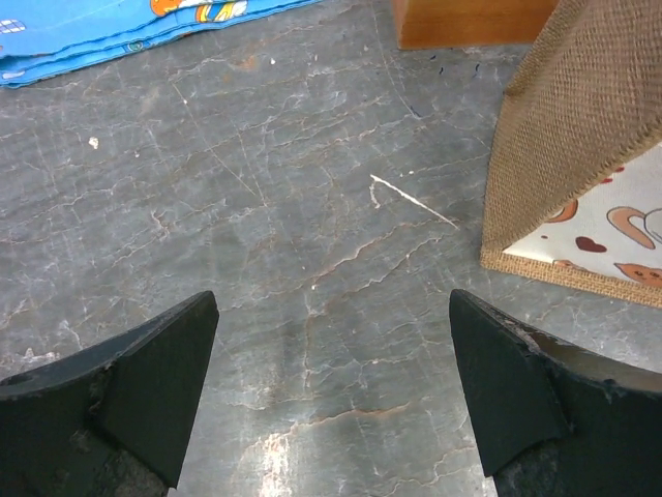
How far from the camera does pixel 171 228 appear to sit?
10.48 inches

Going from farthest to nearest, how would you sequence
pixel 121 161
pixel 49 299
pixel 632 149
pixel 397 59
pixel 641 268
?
pixel 397 59
pixel 121 161
pixel 49 299
pixel 641 268
pixel 632 149

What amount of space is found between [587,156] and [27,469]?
198 millimetres

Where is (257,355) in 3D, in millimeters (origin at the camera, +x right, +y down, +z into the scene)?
(-48, 64, 241)

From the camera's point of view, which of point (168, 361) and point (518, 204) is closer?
point (168, 361)

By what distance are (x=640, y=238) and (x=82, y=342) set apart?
12.06 inches

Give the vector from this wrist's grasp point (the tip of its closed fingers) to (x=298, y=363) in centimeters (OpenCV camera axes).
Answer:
(-2.1, 5.0, 9.0)

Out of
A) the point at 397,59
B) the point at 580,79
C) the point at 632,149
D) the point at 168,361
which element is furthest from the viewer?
the point at 397,59

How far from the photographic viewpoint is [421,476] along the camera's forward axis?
0.723 feet

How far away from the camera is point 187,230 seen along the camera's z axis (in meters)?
0.266

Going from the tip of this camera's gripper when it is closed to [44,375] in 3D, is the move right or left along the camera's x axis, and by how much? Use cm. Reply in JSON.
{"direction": "left", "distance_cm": 5.4}

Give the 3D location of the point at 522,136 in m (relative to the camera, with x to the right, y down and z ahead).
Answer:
(0.103, -0.062, 0.224)

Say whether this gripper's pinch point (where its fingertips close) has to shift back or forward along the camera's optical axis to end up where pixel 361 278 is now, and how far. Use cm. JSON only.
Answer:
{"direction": "forward", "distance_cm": 10.6}

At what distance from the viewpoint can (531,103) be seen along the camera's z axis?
223 mm

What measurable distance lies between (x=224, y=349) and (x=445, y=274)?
14.3cm

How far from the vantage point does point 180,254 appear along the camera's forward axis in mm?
261

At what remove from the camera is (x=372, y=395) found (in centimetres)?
23.4

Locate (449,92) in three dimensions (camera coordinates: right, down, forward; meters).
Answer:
(0.083, -0.114, 0.296)

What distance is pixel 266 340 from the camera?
24.4cm

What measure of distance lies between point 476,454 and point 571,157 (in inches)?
6.45

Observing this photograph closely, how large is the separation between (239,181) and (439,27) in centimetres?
18.1

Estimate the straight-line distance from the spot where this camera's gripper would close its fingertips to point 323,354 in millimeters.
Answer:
102

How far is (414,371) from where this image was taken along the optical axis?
237 millimetres

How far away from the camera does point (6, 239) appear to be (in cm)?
26.5

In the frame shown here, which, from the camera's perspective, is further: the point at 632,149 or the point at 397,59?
the point at 397,59

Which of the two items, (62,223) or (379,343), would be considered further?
(62,223)

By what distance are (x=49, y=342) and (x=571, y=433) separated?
280mm
